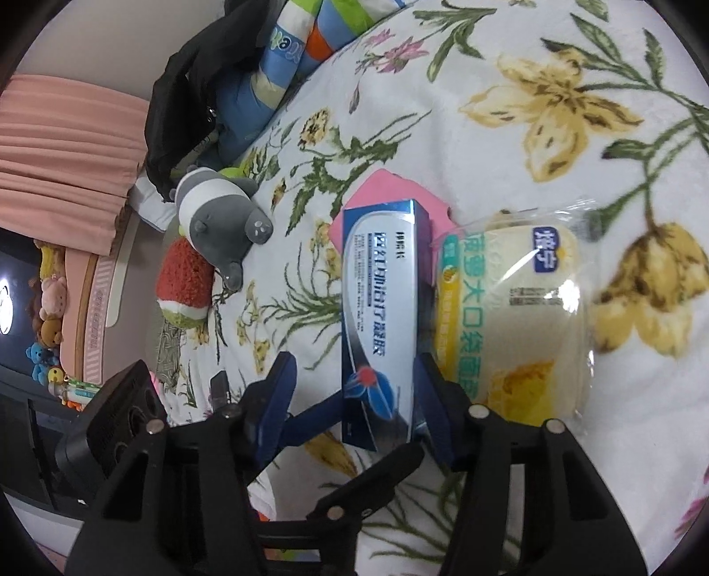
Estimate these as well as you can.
I'm checking: the spot at pixel (310, 331) further than 10 cm from the camera? Return a boolean.
=> True
At what distance from the camera does the spot at pixel (570, 146) appear?
=> 10.3 cm
Distance between the spot at pixel (258, 460) and the spot at pixel (208, 403) please
=> 44.5 cm
